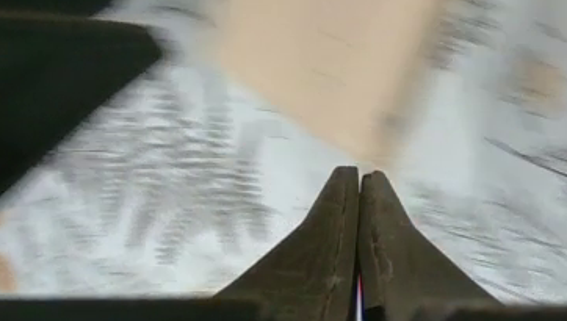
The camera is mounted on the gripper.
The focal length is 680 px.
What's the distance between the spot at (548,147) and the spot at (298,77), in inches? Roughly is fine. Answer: 4 in
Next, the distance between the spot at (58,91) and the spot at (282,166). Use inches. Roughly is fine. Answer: 3 in
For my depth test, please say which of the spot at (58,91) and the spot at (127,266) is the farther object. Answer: the spot at (127,266)
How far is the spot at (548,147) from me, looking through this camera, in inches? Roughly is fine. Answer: 8 in
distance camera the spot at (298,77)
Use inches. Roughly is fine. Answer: 10 in
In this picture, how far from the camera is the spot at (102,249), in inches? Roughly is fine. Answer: 14 in
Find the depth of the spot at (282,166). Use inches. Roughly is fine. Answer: 10 in
